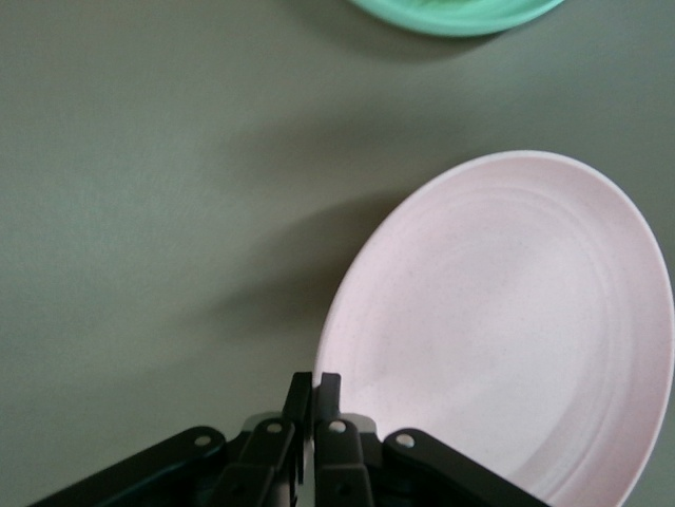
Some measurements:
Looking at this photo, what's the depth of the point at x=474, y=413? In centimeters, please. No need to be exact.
20 centimeters
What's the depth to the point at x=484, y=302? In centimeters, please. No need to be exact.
19 centimeters
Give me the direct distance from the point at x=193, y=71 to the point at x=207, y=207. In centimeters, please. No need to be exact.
7 centimeters
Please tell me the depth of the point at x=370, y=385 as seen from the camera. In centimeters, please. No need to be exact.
18 centimeters
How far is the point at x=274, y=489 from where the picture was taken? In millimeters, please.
92 millimeters
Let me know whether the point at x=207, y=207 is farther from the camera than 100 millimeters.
Yes
